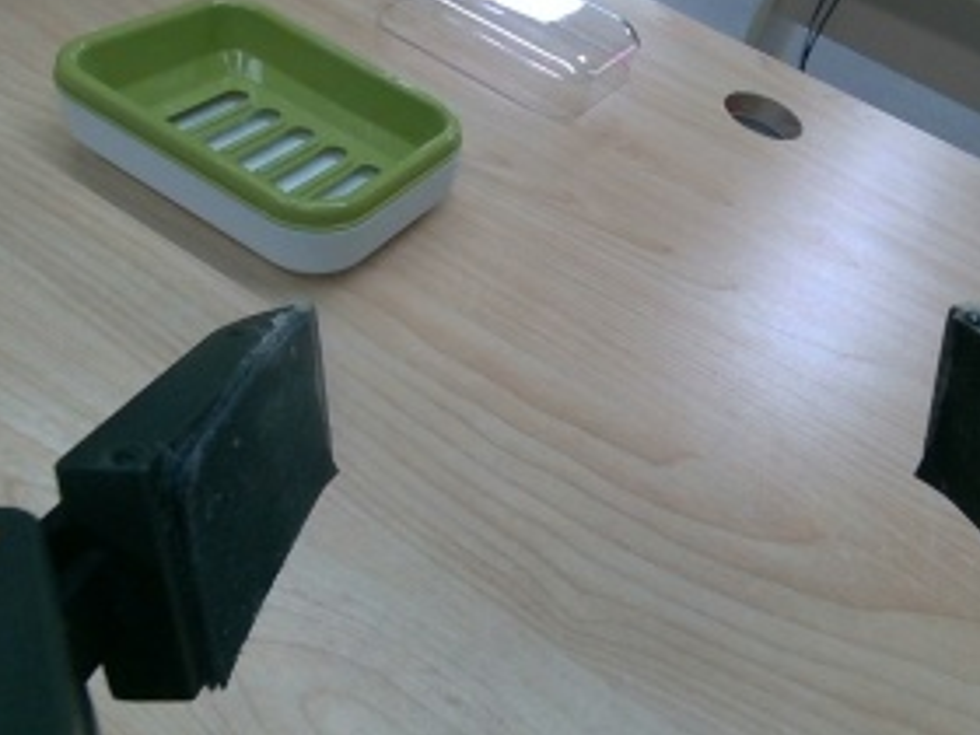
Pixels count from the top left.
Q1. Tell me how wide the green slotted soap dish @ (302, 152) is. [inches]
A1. 5 in.

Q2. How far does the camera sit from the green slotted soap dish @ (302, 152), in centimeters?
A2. 30 cm.

